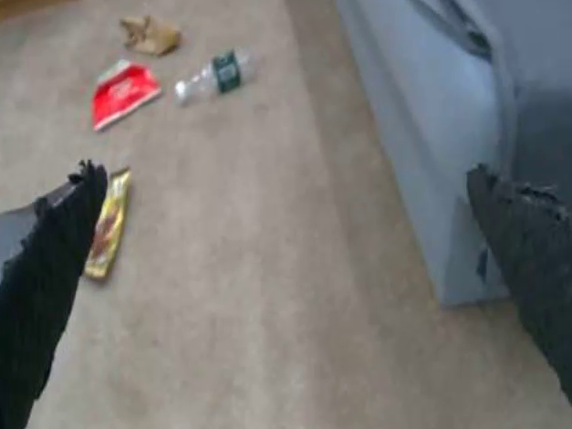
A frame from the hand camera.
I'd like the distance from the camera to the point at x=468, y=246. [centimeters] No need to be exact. 55
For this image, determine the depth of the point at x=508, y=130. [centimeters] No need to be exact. 40
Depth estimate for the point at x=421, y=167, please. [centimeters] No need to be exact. 61
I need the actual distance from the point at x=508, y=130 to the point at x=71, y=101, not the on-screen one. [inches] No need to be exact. 40
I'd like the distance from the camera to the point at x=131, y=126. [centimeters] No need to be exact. 98
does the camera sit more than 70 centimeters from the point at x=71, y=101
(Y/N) Y
